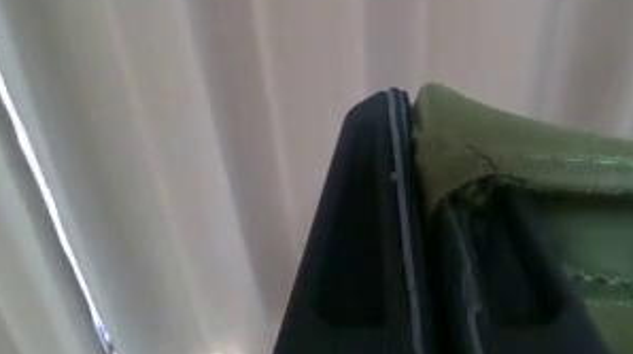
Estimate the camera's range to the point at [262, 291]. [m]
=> 0.984 m
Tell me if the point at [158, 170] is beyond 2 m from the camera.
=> nope
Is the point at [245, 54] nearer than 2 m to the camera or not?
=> yep
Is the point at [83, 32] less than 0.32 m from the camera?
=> nope
